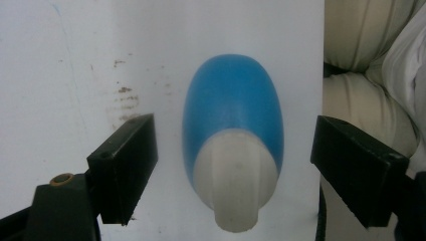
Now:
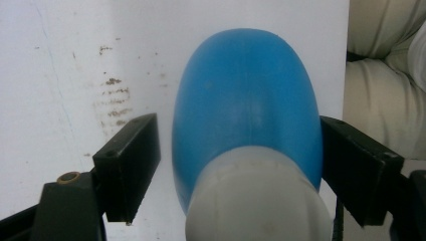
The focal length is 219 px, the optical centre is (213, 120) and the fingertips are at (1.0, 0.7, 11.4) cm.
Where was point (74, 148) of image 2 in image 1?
[87, 148]
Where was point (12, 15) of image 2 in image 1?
[42, 34]
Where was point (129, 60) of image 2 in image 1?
[139, 72]
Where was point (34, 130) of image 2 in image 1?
[52, 132]
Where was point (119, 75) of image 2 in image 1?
[130, 85]
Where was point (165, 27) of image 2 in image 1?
[170, 45]
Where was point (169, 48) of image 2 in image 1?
[173, 63]
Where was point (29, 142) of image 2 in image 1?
[47, 142]
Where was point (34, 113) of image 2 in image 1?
[53, 117]
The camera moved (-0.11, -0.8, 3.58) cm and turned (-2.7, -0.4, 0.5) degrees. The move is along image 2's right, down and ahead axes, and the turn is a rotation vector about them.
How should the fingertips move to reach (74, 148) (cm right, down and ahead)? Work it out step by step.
Match in image 1: (87, 148)
Lens distortion: small
With the camera's turn undone = (87, 148) rotated by (2.7, 0.4, -0.5) degrees = (90, 139)
Disparity in x = 90 - 74 = 16 px
Pixels from centre = 90 - 213 = -123 px
Depth = (focal length * move right - pixels from centre * move ahead) / disparity = (219 * (-0.11) - (-123) * 3.58) / 16 = (-24.09 - (-440.34)) / 16 = 416.25 / 16 = 26.0 cm
Right of the camera = (x - centre x) * depth / focal length = (74 - 213) * 26.0 / 219 = -16.5 cm
Down from the camera = (y - centre y) * depth / focal length = (148 - 120) * 26.0 / 219 = 3.3 cm
From the fingertips = (right, down, depth) - fingertips = (-16.5, 3.3, 26.0) - (1.0, 0.7, 11.4) = (-17.5, 2.6, 14.6) cm
Between the fingers? no
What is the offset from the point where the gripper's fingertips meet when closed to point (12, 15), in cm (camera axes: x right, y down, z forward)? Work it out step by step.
Match in image 1: (42, 34)
Lens distortion: small
With the camera's turn undone = (42, 34) rotated by (2.7, 0.4, -0.5) degrees = (40, 24)
Disparity in x = 40 - 12 = 28 px
Pixels from centre = 40 - 213 = -173 px
Depth = (focal length * move right - pixels from centre * move ahead) / disparity = (219 * (-0.11) - (-173) * 3.58) / 28 = (-24.09 - (-619.34)) / 28 = 595.25 / 28 = 21.3 cm
Right of the camera ~ -19.7 cm
Down from the camera ~ -10.3 cm
From the fingertips = (right, down, depth) - fingertips = (-19.7, -10.3, 21.3) - (1.0, 0.7, 11.4) = (-20.7, -11.0, 9.9) cm
Between the fingers? no
